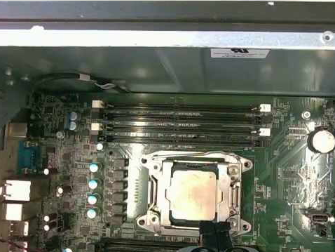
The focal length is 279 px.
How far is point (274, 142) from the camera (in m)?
0.25
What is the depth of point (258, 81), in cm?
20.7
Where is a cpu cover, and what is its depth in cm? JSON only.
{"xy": [235, 191], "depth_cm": 24.4}
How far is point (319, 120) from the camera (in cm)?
25.0
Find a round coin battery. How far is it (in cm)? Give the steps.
Location: (322, 140)
Opposite edges: (322, 129), (322, 153)
Apparent span = 153 - 129 = 24 px
Real span: about 2.1 cm
Depth = focal length * real span / apparent span = 279 * 2.1 / 24 = 24.4 cm
